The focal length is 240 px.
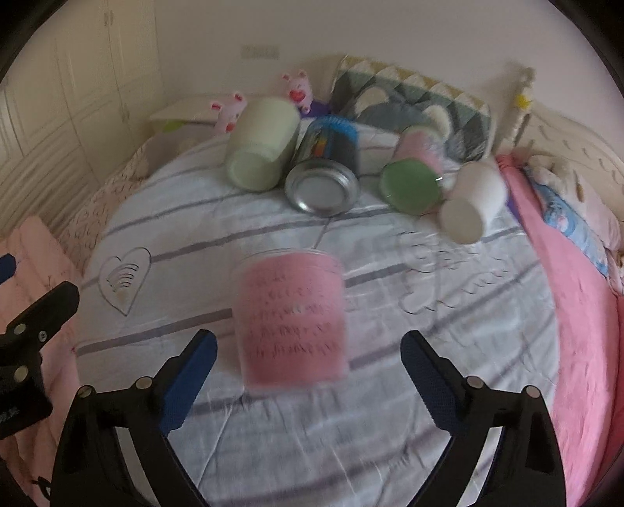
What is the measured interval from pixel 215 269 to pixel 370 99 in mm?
867

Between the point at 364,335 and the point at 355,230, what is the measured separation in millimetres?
99

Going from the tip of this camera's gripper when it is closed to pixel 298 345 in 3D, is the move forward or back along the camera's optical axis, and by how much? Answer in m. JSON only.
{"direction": "back", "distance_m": 0.025}

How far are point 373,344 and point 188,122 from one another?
1315 millimetres

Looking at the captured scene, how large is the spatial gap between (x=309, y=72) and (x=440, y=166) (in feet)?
3.805

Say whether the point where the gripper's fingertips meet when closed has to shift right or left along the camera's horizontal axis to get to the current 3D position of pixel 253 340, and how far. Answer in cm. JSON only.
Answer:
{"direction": "left", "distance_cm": 2.8}

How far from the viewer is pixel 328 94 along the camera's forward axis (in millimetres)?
816

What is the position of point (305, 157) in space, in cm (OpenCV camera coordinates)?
(-0.1, -9.1, 18.5)

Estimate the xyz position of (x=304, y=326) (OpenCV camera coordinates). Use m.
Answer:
(-0.001, 0.027, 0.108)

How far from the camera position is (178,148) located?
0.863 m

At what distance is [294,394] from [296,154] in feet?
0.642

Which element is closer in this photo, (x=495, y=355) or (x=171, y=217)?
(x=495, y=355)

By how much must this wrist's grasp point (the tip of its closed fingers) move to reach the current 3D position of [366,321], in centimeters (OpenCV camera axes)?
(4.1, 0.2, 3.6)

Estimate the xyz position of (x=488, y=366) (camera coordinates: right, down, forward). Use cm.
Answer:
(14.7, 8.1, 14.2)

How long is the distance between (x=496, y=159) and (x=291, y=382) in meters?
1.225

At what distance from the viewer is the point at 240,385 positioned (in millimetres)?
134

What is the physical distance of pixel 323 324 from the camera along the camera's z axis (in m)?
0.111

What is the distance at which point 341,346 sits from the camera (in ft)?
0.379

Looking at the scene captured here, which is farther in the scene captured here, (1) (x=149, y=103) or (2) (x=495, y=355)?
(1) (x=149, y=103)

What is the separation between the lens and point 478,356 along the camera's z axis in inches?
5.81

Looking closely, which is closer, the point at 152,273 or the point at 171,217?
the point at 152,273

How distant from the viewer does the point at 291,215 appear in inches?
8.65

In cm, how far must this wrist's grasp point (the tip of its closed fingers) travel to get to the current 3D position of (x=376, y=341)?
5.7

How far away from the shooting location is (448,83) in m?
0.670

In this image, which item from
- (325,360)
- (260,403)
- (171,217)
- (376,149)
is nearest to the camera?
(325,360)

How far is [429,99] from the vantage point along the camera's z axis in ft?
2.201

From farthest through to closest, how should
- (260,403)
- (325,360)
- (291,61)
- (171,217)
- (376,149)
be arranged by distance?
(291,61) → (376,149) → (171,217) → (260,403) → (325,360)
